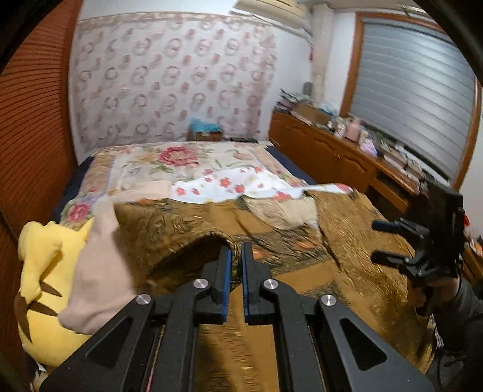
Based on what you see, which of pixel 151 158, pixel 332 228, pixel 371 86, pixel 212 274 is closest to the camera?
pixel 212 274

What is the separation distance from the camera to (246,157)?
4.151 feet

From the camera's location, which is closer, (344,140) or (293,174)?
(293,174)

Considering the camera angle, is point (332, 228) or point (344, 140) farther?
point (344, 140)

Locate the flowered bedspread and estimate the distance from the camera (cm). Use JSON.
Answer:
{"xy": [169, 160], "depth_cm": 107.8}

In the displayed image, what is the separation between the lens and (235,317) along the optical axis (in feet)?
0.594

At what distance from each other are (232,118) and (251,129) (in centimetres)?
28.3

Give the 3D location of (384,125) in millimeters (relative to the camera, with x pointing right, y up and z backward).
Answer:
(1430, 747, -1270)

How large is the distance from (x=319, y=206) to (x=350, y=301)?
23.4cm

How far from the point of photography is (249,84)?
179.3 cm

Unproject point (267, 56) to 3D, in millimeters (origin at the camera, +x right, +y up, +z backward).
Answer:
(344, 1673, -1641)

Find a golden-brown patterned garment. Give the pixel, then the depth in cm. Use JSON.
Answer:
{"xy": [356, 241], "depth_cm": 32.0}

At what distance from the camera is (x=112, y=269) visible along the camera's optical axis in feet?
0.607

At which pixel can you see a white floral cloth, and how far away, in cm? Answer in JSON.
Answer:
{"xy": [229, 184], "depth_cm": 86.4}

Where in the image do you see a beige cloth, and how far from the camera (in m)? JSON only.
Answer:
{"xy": [99, 271], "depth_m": 0.175}

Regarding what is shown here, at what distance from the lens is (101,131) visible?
148.0 centimetres

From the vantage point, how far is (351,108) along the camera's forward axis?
5.135ft

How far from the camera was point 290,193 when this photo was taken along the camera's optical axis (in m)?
0.434

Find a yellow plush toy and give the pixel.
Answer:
[39, 271]

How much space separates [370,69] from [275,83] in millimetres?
1176

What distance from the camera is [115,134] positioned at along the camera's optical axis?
62.13 inches

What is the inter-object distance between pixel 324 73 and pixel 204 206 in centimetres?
227.5

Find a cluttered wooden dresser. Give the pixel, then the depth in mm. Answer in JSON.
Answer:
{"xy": [332, 151], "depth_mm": 1441}
